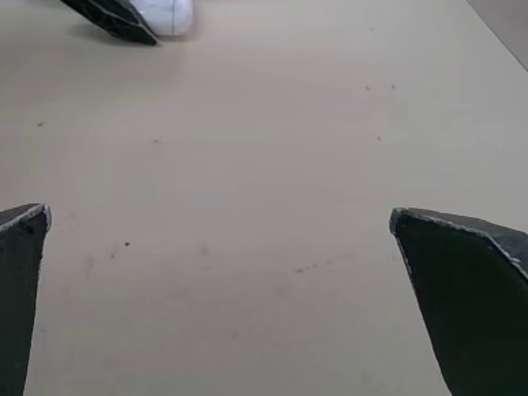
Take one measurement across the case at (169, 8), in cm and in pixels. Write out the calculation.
Actual span: about 3.9 cm
Edge pixels: (134, 8), (193, 8)
Apparent span = 193 - 134 = 59 px
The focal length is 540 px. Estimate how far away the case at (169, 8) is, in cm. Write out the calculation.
Depth = focal length * actual span / apparent span = 540 * 3.9 / 59 = 35.7 cm
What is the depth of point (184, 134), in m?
0.300
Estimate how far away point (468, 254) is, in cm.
7.9
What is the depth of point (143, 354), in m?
0.229
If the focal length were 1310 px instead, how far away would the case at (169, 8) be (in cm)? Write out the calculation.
Depth = focal length * actual span / apparent span = 1310 * 3.9 / 59 = 86.6 cm
